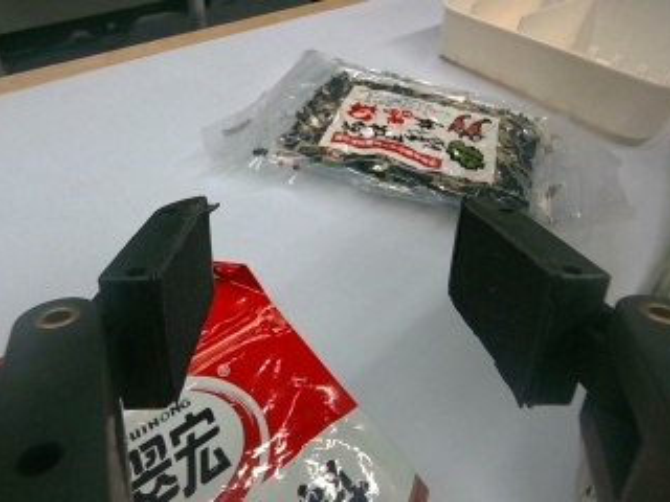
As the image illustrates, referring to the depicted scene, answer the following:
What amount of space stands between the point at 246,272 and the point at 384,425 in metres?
0.094

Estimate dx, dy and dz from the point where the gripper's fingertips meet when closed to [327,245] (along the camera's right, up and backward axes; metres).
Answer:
(-0.002, -0.001, -0.161)

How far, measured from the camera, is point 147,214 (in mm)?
272

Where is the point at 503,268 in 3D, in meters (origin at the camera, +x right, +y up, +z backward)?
(0.033, -0.004, -0.092)

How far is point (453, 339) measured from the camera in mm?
232

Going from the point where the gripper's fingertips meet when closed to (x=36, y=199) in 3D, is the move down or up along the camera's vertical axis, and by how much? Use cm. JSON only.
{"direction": "up", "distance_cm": 2.7}

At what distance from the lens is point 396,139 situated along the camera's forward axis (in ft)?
1.066

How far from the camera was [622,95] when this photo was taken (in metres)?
0.368

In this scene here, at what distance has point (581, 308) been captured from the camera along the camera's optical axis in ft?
0.263

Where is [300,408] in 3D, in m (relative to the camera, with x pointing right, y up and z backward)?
(-0.015, -0.068, -0.193)

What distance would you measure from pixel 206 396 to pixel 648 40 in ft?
1.670

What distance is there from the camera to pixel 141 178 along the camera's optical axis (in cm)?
29.4

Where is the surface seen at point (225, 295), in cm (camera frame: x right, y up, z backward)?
(-5.4, -2.2, -21.8)

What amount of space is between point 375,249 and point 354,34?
331mm

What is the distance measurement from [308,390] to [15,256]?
178 millimetres

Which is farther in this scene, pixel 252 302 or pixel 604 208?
pixel 604 208

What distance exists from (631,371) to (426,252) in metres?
0.208

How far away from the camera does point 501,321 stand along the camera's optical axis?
0.093 meters

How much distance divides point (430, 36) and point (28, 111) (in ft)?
1.349

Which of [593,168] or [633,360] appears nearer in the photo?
[633,360]

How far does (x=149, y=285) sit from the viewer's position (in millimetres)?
73

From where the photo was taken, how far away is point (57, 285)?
0.227 meters

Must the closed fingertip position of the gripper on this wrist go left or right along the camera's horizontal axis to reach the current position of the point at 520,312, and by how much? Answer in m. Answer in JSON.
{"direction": "right", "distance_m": 0.037}

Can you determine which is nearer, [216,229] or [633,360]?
[633,360]

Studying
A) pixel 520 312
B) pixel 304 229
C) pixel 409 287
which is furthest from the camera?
pixel 304 229

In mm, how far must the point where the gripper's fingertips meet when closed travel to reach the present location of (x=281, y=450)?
113

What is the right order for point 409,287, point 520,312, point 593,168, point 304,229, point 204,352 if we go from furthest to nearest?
1. point 593,168
2. point 304,229
3. point 409,287
4. point 204,352
5. point 520,312
